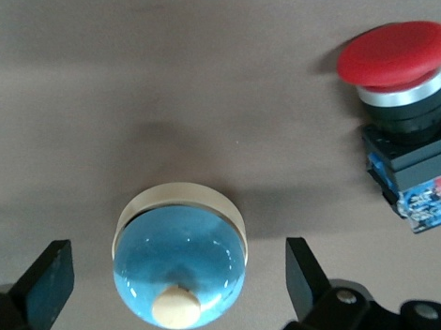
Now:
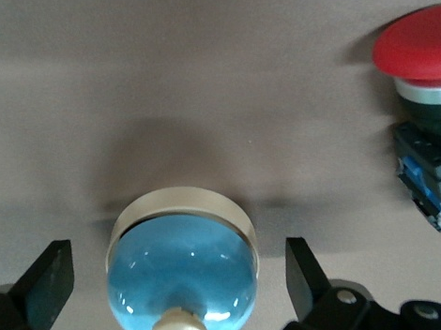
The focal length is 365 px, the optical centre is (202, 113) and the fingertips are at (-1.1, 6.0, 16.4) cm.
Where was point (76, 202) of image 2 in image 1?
[86, 196]
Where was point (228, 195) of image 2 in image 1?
[219, 189]
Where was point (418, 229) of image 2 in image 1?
[388, 218]
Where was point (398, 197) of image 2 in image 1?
[369, 190]
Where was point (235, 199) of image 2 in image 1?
[225, 192]
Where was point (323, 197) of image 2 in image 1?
[303, 190]
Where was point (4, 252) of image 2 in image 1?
[22, 243]
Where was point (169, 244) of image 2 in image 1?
[168, 231]
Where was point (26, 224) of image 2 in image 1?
[42, 217]
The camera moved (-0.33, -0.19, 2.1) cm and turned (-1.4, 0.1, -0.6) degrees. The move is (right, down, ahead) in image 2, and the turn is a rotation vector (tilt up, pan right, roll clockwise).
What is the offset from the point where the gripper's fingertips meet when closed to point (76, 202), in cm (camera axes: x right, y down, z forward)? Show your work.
Match in image 1: (86, 196)
Lens distortion: small, but there's too little parallax to triangulate reliably
Estimated depth ~ 14.6 cm
Right of the camera = (x - centre x) * depth / focal length = (76 - 202) * 14.6 / 365 = -5.0 cm
Down from the camera = (y - centre y) * depth / focal length = (202 - 113) * 14.6 / 365 = 3.6 cm
From the fingertips = (right, down, depth) - fingertips = (-5.0, 3.6, 14.6) - (-1.1, 6.0, 16.4) = (-3.9, -2.4, -1.8) cm
Would closing now pinch that exact spot? no
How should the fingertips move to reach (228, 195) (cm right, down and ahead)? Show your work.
Match in image 1: (219, 189)
Lens distortion: small
Without the rotation = (219, 189) rotated by (1.4, -0.1, 0.6) degrees = (218, 180)
Shift in y = 180 - 195 = -15 px
Pixels from centre = 180 - 113 = 67 px
Depth = (focal length * move down - pixels from centre * move ahead) / shift = (365 * (-0.19) - 67 * 2.1) / (-15) = (-69.35 - 140.7) / (-15) = -210.05 / (-15) = 14.0 cm
Right of the camera = (x - centre x) * depth / focal length = (228 - 202) * 14.0 / 365 = 1.0 cm
Down from the camera = (y - centre y) * depth / focal length = (195 - 113) * 14.0 / 365 = 3.1 cm
From the fingertips = (right, down, depth) - fingertips = (1.0, 3.1, 14.0) - (-1.1, 6.0, 16.4) = (2.1, -2.9, -2.4) cm
Would closing now pinch that exact spot? no
